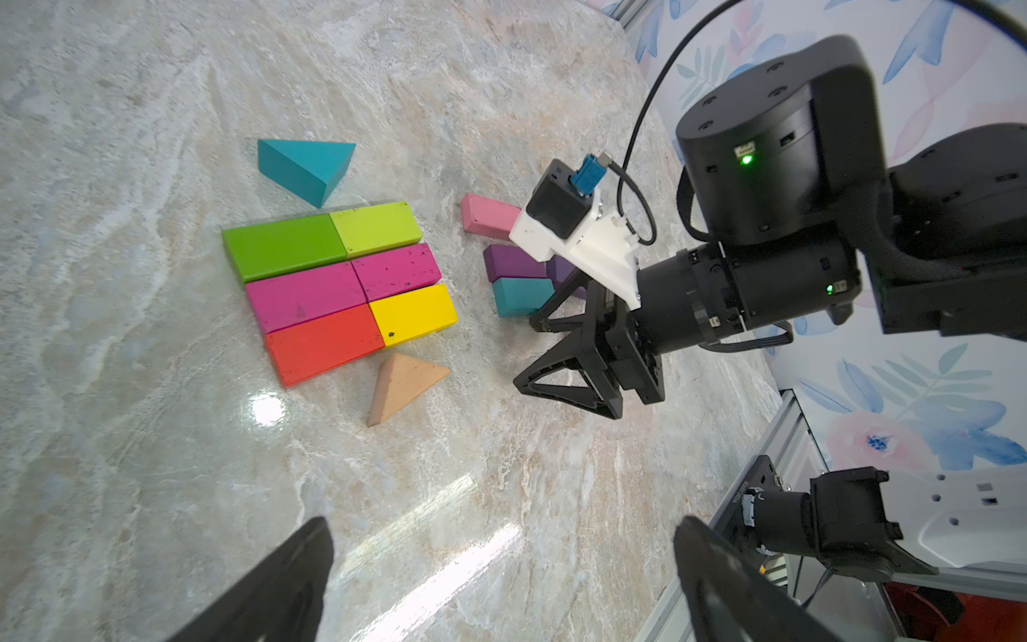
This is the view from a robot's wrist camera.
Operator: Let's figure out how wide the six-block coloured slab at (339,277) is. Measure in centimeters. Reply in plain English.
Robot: About 2.9 cm, judging by the image.
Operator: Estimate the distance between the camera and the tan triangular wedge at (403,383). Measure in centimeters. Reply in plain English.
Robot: The depth is 22.1 cm.
